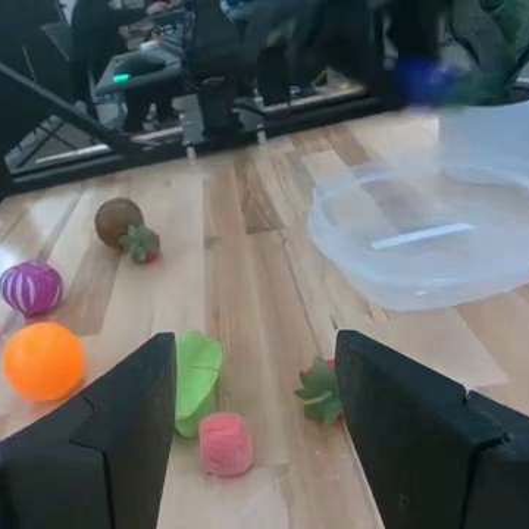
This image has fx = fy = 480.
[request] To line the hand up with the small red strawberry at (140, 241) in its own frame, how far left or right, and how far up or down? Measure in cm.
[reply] 8.1 to the left, 8.2 down
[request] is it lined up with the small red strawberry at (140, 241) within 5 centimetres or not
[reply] No.
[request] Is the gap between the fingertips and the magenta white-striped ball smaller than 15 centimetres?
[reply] No.
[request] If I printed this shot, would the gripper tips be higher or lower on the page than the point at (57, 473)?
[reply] Higher.
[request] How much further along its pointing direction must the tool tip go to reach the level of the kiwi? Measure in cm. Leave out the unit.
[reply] 38.1
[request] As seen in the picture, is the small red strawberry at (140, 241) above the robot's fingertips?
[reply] Yes.
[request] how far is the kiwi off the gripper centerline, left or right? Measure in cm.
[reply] 10.6 to the left
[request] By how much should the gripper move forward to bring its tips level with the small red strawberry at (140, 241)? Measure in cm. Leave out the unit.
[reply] 34.4
